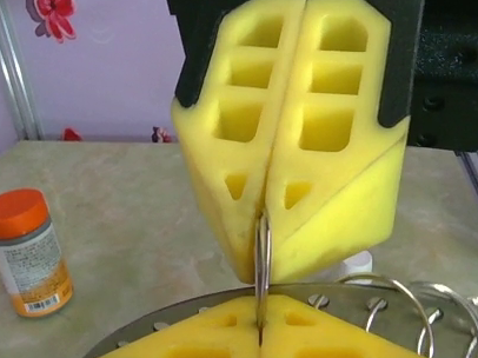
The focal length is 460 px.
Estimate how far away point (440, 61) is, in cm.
13.7
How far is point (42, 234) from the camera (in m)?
0.39
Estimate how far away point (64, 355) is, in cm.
37.9
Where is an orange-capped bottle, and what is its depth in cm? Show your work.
Location: (15, 220)
Edge pixels: (5, 192), (51, 312)
Size in the image = √((51 - 5)² + (312 - 192)²) = 129 px
Physical size ≈ 11.5 cm
Distance from the camera = focal length × physical size / size in the image = 460 × 11.5 / 129 = 41.0 cm
